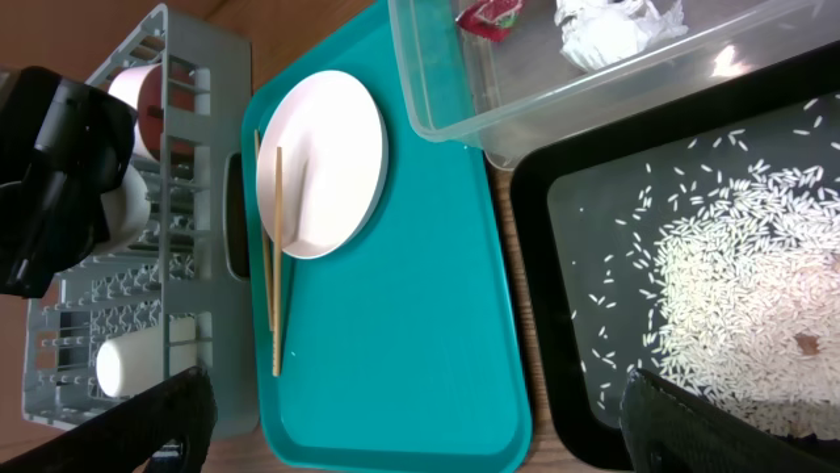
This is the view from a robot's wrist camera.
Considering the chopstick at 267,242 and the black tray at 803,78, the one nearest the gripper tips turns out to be the black tray.
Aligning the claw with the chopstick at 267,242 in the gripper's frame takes 17 cm to the left and 14 cm down.
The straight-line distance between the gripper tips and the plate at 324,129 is 38 cm.
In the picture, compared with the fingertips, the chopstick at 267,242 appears higher.
